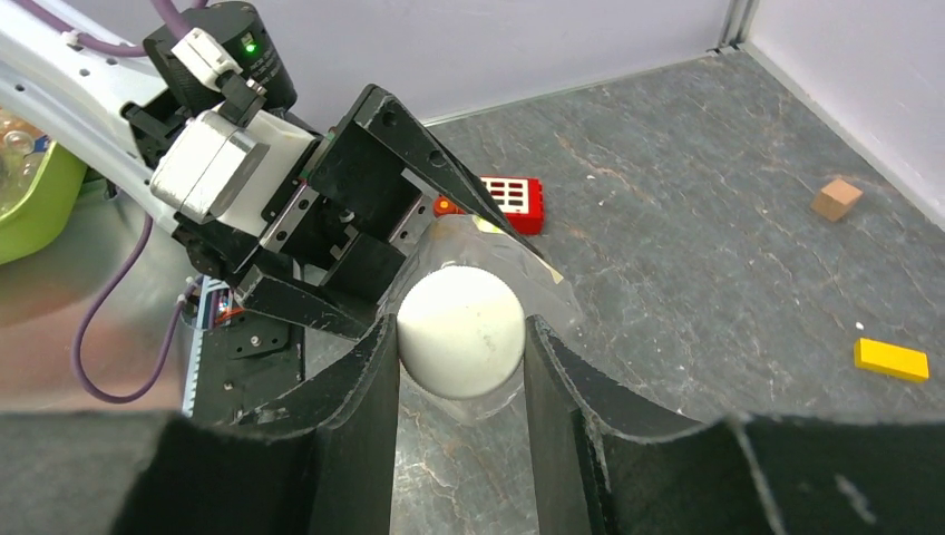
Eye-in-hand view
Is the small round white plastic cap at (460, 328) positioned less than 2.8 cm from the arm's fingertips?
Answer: yes
